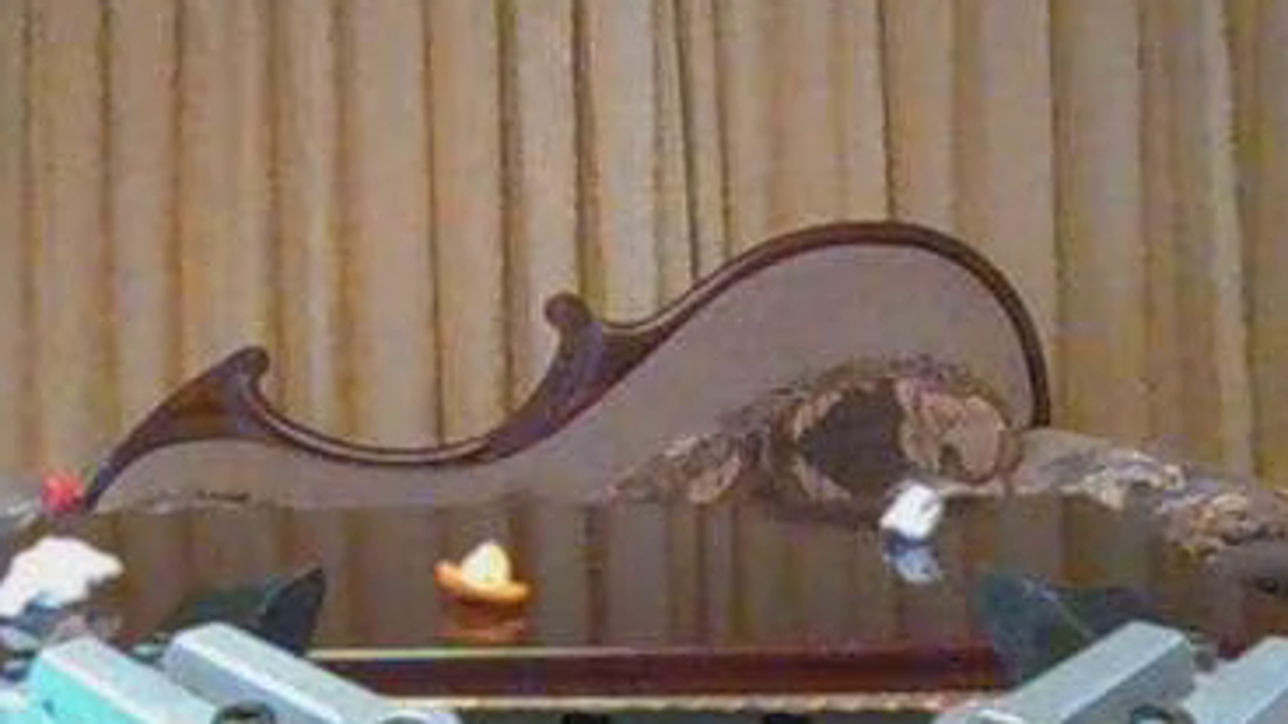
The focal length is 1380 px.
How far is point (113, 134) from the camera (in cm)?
296.2
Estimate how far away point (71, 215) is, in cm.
296.5
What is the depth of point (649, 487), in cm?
211.6
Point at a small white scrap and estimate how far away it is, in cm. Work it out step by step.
Location: (61, 564)
Opposite edges: (2, 583), (118, 556)
Span in pixels = sqrt((118 - 2)^2 + (583 - 556)^2) = 119 px
Actual span: about 7.3 cm
Distance from the camera = focal length * actual span / span in pixels = 1380 * 7.3 / 119 = 84.7 cm
